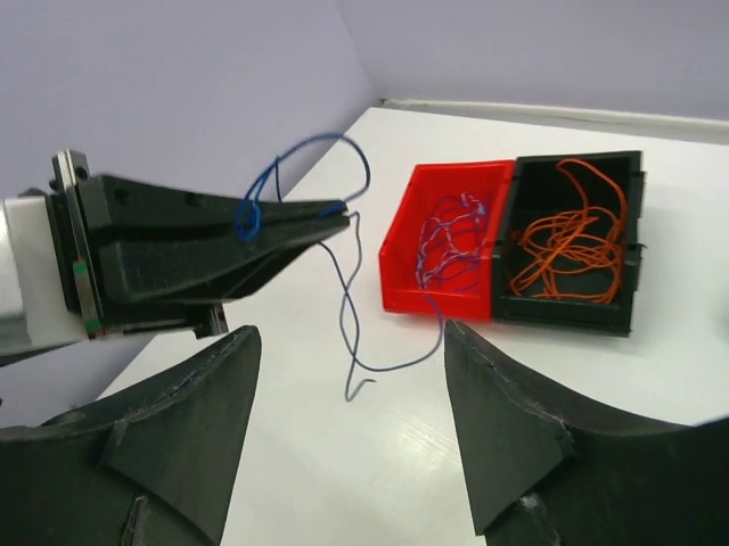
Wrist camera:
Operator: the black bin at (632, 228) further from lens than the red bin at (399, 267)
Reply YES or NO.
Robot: NO.
